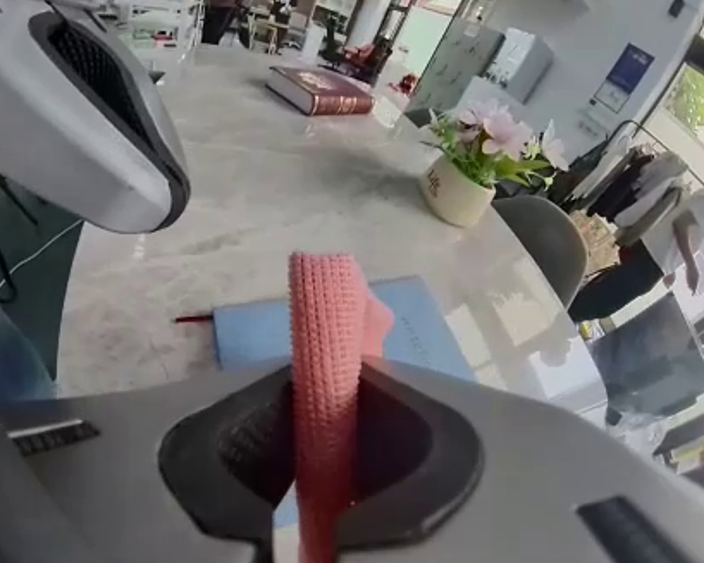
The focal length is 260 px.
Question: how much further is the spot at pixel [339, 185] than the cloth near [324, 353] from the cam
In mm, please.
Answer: about 264 mm

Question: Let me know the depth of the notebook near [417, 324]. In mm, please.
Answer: about 253 mm

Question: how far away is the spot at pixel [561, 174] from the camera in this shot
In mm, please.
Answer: about 1974 mm

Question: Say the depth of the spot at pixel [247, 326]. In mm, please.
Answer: about 184 mm

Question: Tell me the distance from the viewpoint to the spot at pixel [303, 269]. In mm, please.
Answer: about 85 mm

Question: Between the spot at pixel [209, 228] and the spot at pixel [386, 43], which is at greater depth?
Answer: the spot at pixel [386, 43]

